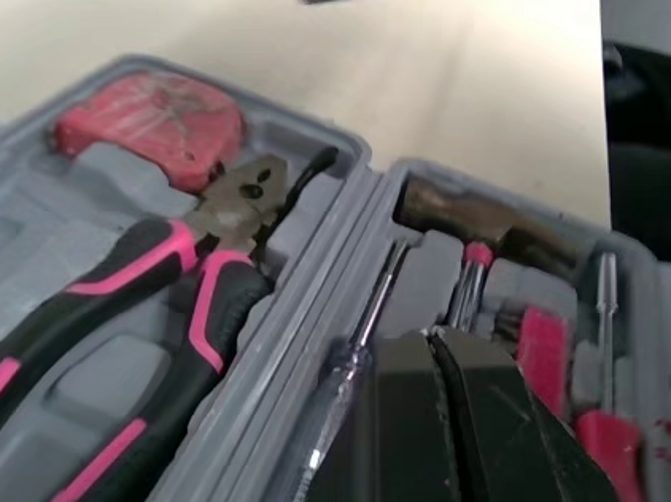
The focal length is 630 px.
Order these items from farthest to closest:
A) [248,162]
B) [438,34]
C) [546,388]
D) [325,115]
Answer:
[438,34] → [325,115] → [248,162] → [546,388]

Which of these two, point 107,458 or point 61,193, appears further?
point 61,193

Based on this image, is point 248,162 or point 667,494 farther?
point 248,162

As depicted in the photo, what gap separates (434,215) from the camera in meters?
0.246

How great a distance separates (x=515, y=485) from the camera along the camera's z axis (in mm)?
58

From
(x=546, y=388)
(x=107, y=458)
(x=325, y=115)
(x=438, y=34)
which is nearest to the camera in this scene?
(x=107, y=458)

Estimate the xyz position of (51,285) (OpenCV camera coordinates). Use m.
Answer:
(-0.082, 0.010, 0.185)

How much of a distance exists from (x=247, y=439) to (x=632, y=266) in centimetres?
17.2

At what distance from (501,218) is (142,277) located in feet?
0.452

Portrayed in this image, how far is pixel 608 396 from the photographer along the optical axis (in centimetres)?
19.3

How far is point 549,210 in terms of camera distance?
25.6 centimetres

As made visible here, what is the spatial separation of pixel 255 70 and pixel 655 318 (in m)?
0.225

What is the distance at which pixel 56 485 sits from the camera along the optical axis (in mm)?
151

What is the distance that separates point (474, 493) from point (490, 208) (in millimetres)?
203

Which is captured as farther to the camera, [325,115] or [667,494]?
[325,115]

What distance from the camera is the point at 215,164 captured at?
243mm

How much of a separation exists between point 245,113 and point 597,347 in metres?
0.169

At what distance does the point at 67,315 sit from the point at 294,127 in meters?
0.129

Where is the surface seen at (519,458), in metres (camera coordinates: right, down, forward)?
(0.019, 0.021, 0.061)

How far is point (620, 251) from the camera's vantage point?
24.8 centimetres

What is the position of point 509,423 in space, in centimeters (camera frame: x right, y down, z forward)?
(1.9, 1.9, 6.5)

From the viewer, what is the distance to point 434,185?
25.5 cm

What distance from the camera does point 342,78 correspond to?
341 mm
